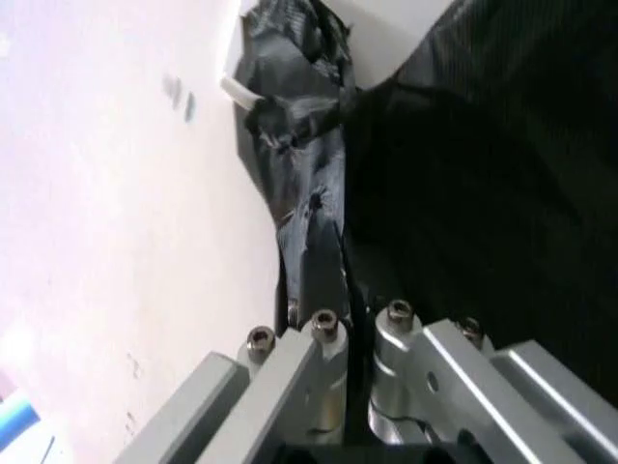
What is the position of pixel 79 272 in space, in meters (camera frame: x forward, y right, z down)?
(0.386, -0.279, 0.034)

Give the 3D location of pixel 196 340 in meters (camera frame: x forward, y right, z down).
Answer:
(0.308, -0.106, 0.078)

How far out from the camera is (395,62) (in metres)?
0.14

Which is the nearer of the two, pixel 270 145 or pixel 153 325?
pixel 270 145

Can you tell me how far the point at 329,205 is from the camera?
131 millimetres

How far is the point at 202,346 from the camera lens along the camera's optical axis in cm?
30.5

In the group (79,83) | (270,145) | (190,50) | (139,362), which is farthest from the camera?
(139,362)

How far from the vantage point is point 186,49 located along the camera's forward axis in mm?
207

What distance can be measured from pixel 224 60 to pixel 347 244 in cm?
13.0

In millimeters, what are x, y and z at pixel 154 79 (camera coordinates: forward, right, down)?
(230, -111, -86)

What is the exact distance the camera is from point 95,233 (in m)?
0.34

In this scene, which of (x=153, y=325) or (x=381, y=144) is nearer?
(x=381, y=144)

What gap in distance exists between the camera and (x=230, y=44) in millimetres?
188

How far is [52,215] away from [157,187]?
0.692 ft

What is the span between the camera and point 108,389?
1.493 ft

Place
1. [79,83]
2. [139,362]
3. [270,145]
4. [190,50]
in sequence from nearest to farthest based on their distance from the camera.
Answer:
[270,145], [190,50], [79,83], [139,362]

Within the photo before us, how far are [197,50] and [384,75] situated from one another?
12.6cm

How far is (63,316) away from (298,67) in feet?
1.63

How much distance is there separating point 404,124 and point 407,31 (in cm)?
3.1

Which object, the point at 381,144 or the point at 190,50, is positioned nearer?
the point at 381,144

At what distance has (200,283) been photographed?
0.28 metres

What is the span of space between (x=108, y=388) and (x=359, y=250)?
18.95 inches

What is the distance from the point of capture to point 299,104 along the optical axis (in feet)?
0.43
